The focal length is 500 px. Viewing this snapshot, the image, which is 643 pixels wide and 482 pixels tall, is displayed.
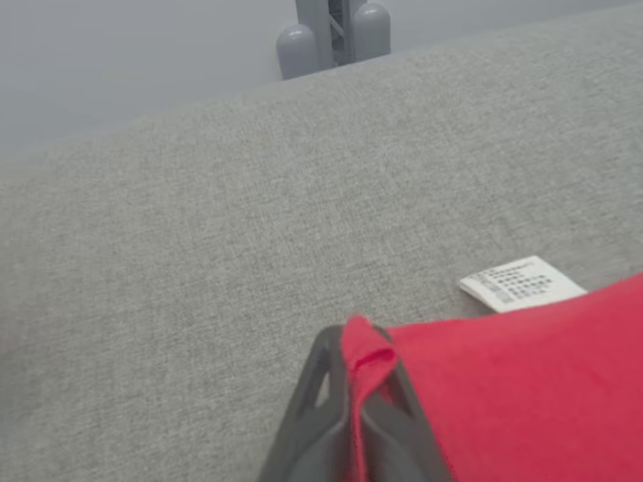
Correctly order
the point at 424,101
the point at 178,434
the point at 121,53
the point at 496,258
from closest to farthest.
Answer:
the point at 178,434 → the point at 496,258 → the point at 424,101 → the point at 121,53

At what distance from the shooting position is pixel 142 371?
0.14 meters

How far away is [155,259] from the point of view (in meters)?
0.17

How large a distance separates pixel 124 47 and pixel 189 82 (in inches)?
2.58

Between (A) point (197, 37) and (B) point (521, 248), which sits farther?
(A) point (197, 37)

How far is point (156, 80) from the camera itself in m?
0.50

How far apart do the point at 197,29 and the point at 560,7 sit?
0.39m

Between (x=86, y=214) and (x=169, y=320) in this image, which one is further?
(x=86, y=214)

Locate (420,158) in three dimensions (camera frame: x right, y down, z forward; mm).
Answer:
(36, -30, 187)

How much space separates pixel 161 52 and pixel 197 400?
1.400 ft

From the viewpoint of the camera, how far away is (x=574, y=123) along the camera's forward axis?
18.9cm

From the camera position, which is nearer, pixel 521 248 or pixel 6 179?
pixel 521 248

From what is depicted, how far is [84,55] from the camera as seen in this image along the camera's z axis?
1.532 feet

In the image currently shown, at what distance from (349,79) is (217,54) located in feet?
0.99

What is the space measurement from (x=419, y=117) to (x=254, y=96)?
0.261 feet

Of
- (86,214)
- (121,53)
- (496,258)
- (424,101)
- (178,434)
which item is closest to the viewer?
(178,434)

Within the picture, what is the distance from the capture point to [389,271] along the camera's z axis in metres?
0.15

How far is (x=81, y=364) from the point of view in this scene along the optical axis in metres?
0.15

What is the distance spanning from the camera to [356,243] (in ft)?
0.53

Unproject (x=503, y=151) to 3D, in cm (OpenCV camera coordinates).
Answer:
(6.7, -3.3, 18.3)

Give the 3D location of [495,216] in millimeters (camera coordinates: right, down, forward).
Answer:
(56, -8, 161)

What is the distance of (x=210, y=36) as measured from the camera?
48.3 centimetres

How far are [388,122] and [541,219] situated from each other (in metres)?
0.08
